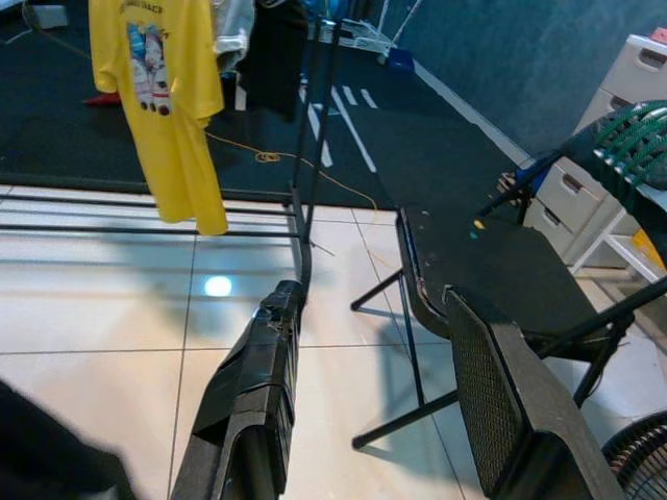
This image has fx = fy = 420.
i need the depth for the spot at <168, 72>
Give it in cm. No need to be exact. -> 74
i need the depth for the spot at <127, 380>
Give it in cm. No need to be exact. -> 87
i need the depth for the spot at <89, 343>
Give it in cm. No need to be exact. -> 92
i need the depth for the spot at <519, 403>
Give it in cm. No need to be exact. -> 7
i need the depth for the spot at <320, 376>
Give it in cm. No need to be exact. -> 98
